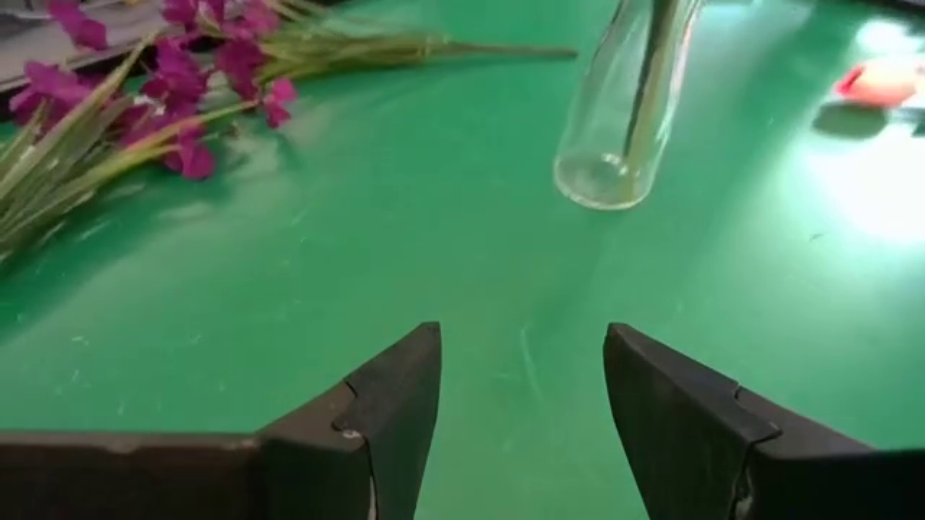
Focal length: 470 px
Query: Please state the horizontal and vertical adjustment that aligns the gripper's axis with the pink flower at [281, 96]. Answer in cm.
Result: The move is 13.2 cm left and 5.5 cm up.
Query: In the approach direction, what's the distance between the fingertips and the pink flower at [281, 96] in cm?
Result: 22.6 cm ahead.
